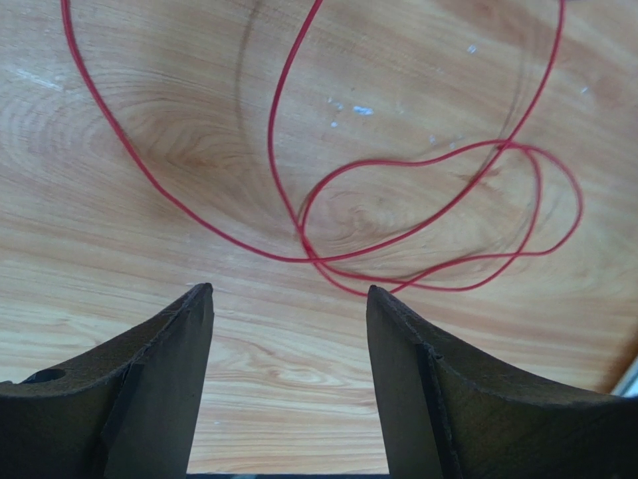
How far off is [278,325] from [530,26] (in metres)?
0.176

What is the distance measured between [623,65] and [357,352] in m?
0.194

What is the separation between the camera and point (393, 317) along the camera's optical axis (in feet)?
0.373

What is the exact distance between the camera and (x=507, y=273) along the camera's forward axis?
0.821 feet

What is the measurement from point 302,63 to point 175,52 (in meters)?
0.047

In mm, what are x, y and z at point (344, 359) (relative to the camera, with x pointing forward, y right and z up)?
(236, 14, -66)

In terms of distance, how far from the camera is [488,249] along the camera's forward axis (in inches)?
9.36

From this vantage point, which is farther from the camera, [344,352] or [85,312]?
[344,352]

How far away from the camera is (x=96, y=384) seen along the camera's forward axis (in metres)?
0.065

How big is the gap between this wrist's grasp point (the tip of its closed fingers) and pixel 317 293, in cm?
6.5

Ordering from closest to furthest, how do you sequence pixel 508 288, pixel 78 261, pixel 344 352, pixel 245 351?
1. pixel 78 261
2. pixel 245 351
3. pixel 344 352
4. pixel 508 288

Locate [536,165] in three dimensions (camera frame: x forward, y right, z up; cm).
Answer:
(22.5, 11.0, 3.7)

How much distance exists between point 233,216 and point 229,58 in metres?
0.062

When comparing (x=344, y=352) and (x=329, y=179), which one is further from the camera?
(x=344, y=352)

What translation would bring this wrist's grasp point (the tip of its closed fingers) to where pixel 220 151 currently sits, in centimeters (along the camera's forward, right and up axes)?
(2.0, -2.9, 5.5)

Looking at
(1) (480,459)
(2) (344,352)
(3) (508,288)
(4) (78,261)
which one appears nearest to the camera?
(1) (480,459)

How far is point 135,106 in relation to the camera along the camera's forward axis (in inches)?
5.99

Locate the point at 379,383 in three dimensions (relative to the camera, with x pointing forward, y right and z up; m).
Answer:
(0.127, 0.018, -0.042)

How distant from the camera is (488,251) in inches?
9.40

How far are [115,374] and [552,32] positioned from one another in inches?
8.61

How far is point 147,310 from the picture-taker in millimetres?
186

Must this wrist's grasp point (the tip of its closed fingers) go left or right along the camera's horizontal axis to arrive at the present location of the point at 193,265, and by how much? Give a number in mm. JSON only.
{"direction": "left", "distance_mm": 44}

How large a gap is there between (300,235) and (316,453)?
147 mm

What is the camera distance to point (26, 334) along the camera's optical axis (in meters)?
0.172

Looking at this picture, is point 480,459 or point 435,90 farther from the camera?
point 435,90

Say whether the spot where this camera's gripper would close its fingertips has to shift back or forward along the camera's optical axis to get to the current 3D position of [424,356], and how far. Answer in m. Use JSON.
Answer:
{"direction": "back", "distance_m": 0.059}

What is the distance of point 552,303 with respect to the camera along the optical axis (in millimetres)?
274
